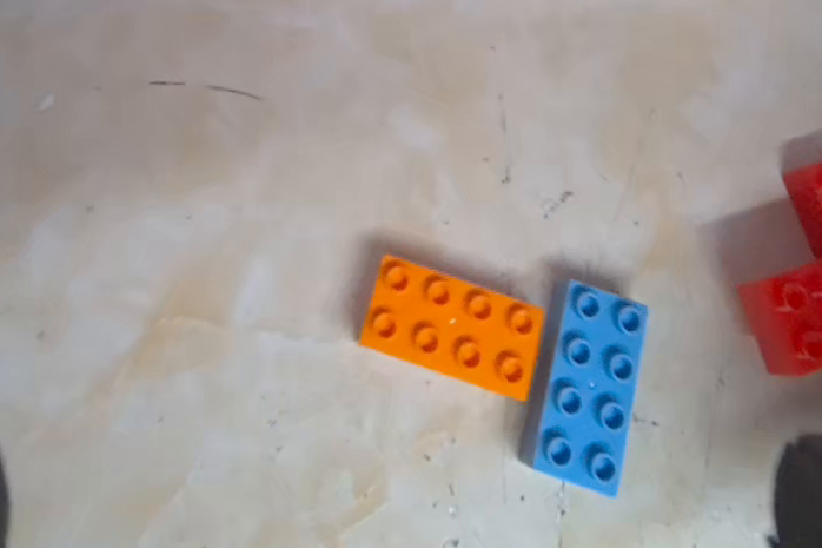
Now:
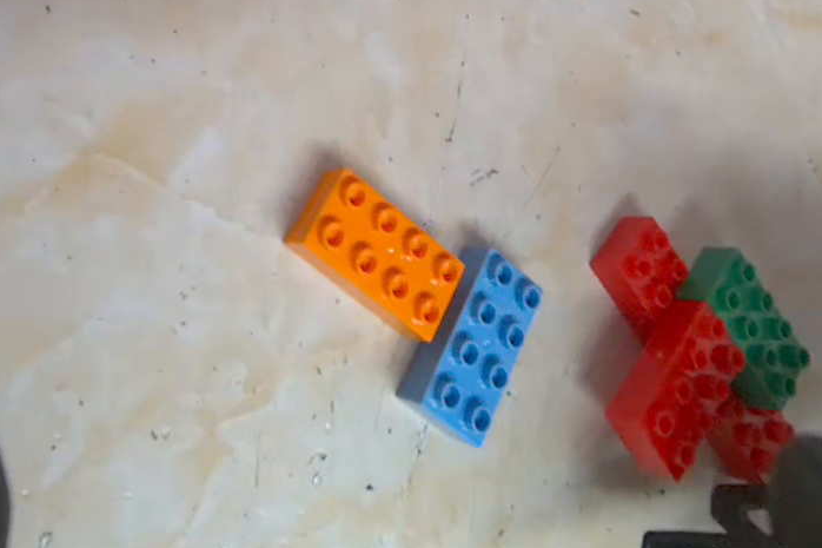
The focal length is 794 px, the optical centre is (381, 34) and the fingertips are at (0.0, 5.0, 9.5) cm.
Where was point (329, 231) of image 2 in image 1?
[380, 323]
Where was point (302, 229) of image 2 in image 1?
[361, 327]
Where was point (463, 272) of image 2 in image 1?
[544, 317]
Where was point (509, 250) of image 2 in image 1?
[605, 272]
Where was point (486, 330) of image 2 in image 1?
[587, 370]
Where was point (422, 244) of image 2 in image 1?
[485, 304]
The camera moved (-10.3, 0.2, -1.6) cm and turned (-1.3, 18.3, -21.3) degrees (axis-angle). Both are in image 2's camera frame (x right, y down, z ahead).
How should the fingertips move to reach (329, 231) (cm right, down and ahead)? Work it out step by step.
Match in image 1: (380, 323)
Lens distortion: small
With the camera's turn undone = (380, 323) rotated by (1.3, -18.3, 21.3) degrees = (12, 254)
Disparity in x = 12 − 329 = -317 px
Pixels from centre = 12 − 381 = -369 px
Depth = (focal length × move right − pixels from centre × move ahead) ÷ disparity = (794 × (-10.3) − (-369) × (-1.6)) ÷ (-317) = (-8178.2 − 590.4) ÷ (-317) = -8768.6 ÷ (-317) = 27.7 cm
Right of the camera ≈ -1.8 cm
Down from the camera ≈ 6.4 cm
From the fingertips = (right, down, depth) − fingertips = (-1.8, 6.4, 27.7) − (0.0, 5.0, 9.5) = (-1.8, 1.4, 18.2) cm
Between the fingers? no
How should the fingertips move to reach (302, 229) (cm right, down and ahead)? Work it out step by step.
Match in image 1: (361, 327)
Lens distortion: small
With the camera's turn undone = (361, 327) rotated by (1.3, -18.3, 21.3) degrees = (-11, 252)
Disparity in x = -11 − 302 = -313 px
Pixels from centre = -11 − 381 = -392 px
Depth = (focal length × move right − pixels from centre × move ahead) ÷ disparity = (794 × (-10.3) − (-392) × (-1.6)) ÷ (-313) = (-8178.2 − 627.2) ÷ (-313) = -8805.4 ÷ (-313) = 28.1 cm
Right of the camera ≈ -2.8 cm
Down from the camera ≈ 6.5 cm
From the fingertips = (right, down, depth) − fingertips = (-2.8, 6.5, 28.1) − (0.0, 5.0, 9.5) = (-2.8, 1.5, 18.6) cm
Between the fingers? no
